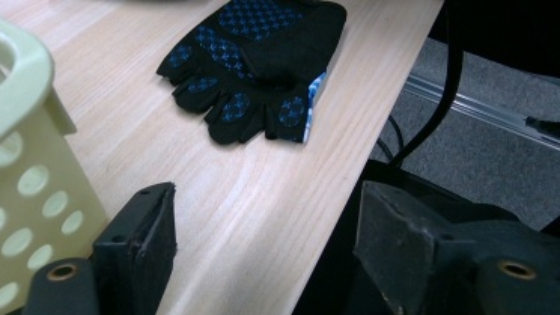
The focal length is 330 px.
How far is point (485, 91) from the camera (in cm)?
108.1
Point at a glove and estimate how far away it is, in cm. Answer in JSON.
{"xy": [243, 67], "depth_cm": 18.0}
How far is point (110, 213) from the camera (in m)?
0.140
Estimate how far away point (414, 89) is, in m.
1.073
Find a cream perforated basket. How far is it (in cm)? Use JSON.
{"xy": [15, 216], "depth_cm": 9.0}
